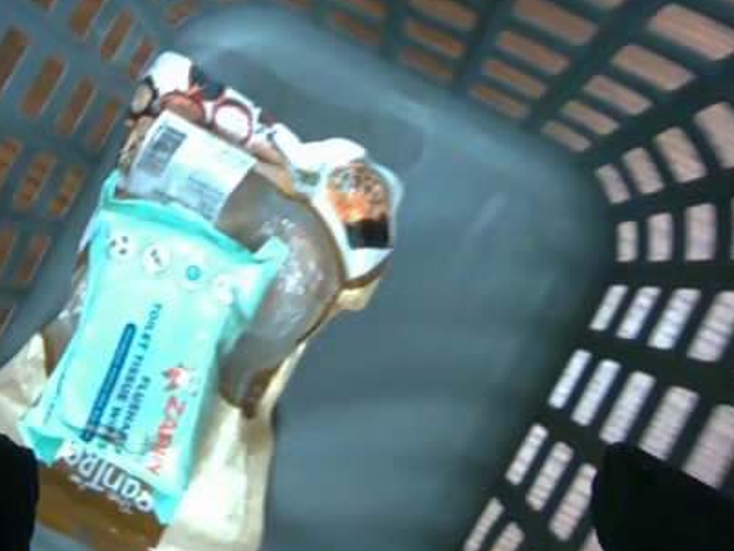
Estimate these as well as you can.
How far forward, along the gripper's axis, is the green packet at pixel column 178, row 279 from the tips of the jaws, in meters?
0.13 m
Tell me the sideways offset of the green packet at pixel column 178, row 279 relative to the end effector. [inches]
Left by 2 in
